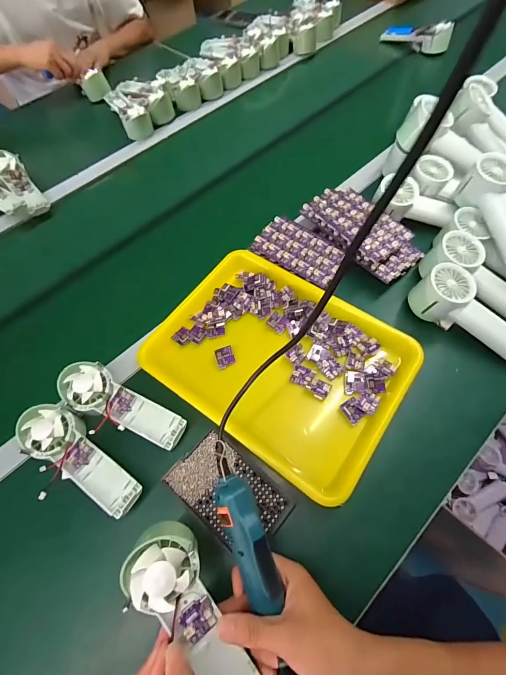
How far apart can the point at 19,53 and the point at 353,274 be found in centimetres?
90.2

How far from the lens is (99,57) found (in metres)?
0.886

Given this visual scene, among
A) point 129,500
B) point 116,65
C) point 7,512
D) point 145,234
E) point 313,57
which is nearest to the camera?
point 129,500

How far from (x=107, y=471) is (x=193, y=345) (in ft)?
0.652

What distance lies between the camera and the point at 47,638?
43.7 cm

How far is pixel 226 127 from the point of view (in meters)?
0.884

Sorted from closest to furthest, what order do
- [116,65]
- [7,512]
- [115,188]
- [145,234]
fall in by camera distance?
[7,512] < [145,234] < [115,188] < [116,65]

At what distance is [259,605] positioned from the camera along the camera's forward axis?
290 millimetres

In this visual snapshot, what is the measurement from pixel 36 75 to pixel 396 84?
1.008m

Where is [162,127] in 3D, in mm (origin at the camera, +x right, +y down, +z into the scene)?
(-215, -501, 777)

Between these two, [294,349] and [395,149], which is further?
[395,149]

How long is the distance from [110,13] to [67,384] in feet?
3.625

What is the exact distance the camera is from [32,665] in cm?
41.8

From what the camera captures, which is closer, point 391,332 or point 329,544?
point 329,544

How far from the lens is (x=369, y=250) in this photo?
1.598 ft

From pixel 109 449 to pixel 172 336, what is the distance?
0.177 meters

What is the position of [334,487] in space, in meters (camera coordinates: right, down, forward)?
(0.095, 0.174, 0.377)

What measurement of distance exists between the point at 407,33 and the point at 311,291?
855 mm

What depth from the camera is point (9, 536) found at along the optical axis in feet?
1.489

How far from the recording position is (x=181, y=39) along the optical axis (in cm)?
106.0

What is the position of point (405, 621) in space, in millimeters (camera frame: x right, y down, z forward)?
(183, 340, 391)

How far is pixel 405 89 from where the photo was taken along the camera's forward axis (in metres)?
0.873
